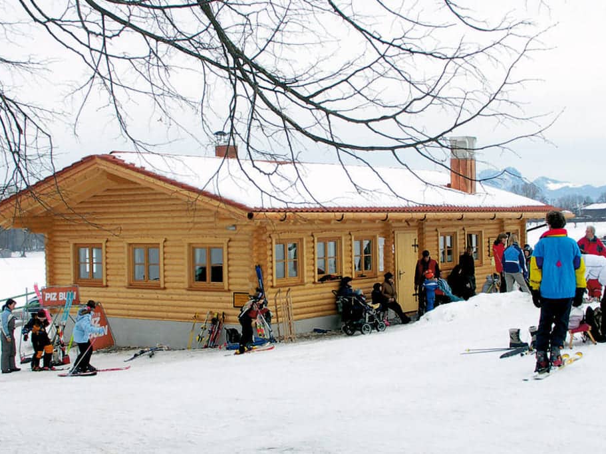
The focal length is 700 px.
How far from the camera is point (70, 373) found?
11944 millimetres

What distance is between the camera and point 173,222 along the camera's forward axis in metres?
14.5

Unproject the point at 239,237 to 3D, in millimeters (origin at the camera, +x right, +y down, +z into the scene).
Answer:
(-1265, 211, 13836)

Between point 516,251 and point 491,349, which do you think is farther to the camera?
point 516,251

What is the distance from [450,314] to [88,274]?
820 centimetres

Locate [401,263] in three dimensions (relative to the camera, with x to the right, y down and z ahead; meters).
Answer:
(2.38, 0.89, 16.94)

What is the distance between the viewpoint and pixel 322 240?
15.1 meters

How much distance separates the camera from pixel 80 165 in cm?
1406

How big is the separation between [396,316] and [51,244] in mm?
8307

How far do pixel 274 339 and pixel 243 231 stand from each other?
2.19m

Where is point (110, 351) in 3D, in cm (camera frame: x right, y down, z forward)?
(-411, 265, 1485)

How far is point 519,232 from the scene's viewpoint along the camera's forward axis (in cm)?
2267

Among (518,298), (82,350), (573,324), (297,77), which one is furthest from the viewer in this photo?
(518,298)

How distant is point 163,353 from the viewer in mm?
13702

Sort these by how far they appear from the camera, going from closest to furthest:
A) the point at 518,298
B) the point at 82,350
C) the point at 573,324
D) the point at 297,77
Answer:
the point at 297,77 < the point at 573,324 < the point at 82,350 < the point at 518,298

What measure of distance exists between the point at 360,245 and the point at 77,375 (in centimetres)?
695

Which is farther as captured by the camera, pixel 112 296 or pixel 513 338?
pixel 112 296

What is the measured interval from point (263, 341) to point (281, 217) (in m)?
2.42

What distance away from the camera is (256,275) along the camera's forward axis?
44.5 ft

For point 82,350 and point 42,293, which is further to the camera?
point 42,293

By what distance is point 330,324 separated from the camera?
49.1ft

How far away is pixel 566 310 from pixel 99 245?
453 inches

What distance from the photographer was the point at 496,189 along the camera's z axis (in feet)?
81.2
